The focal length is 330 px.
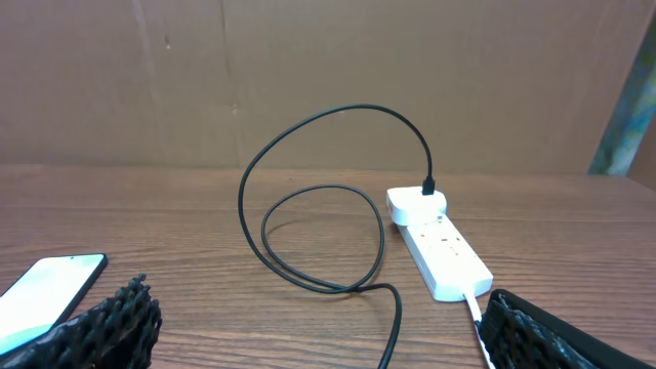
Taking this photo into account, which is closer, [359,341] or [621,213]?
[359,341]

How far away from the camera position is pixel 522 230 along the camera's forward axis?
450 mm

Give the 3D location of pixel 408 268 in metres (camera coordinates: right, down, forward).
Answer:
(0.095, 0.097, 0.381)

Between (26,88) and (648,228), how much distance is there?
1.017 meters

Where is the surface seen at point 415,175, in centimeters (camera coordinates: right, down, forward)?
(16.6, -1.3, 60.9)

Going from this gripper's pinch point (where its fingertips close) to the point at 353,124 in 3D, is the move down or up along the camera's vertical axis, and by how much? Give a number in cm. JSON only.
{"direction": "up", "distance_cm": 13.9}

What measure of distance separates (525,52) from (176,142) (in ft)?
2.044

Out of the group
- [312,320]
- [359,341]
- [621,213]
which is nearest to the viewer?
[359,341]

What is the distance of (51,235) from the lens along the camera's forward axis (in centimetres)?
43.5

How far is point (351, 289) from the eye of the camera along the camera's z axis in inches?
13.48

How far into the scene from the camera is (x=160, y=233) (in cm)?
44.1

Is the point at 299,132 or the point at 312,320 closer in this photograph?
the point at 312,320

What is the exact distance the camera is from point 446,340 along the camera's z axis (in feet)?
0.962

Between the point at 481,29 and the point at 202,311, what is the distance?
1.813 ft

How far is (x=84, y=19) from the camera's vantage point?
0.536 metres

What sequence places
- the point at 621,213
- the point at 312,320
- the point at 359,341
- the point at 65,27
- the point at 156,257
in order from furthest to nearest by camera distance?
the point at 65,27, the point at 621,213, the point at 156,257, the point at 312,320, the point at 359,341

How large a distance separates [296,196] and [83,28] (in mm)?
447

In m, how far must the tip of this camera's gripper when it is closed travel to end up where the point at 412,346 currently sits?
0.234

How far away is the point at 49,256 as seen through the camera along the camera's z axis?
0.396 meters

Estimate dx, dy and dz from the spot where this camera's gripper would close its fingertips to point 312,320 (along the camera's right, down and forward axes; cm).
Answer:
(-1.2, 9.5, 21.9)

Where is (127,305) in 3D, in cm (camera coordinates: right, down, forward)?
(-4.8, 3.0, 8.0)

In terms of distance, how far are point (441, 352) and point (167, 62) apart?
57.7 cm

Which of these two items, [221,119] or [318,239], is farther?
[221,119]

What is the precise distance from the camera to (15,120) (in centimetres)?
61.9

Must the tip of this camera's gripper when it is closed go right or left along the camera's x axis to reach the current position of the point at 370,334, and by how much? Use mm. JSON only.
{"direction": "right", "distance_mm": 41}

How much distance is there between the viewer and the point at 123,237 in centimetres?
43.3

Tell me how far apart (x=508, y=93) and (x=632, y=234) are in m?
0.269
